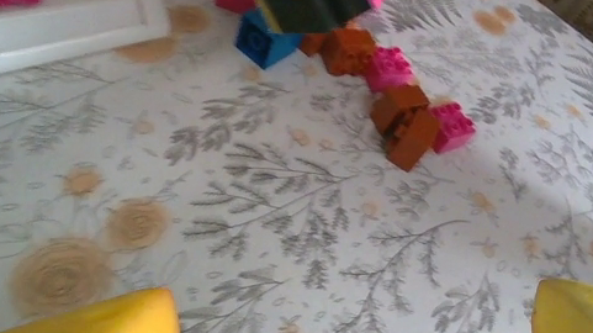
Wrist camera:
If the image is split into two equal columns numbered 0 and 1 from the right, which holds the white bin @ (x=101, y=5), column 1 or column 0? column 1
Which side of the image centre has room free of the white bin @ (x=101, y=5), right or left? right
Seen by the camera, which item is not farther right, the pink brick @ (x=458, y=128) or the blue brick @ (x=265, y=46)? the blue brick
If the photo is rotated 180 degrees, on which side of the pink brick @ (x=458, y=128) does the blue brick @ (x=265, y=46) appear, left or right? right
Measuring distance in pixels from the image's bottom edge, which of the pink brick @ (x=458, y=128) or the blue brick @ (x=265, y=46) is closer? the pink brick
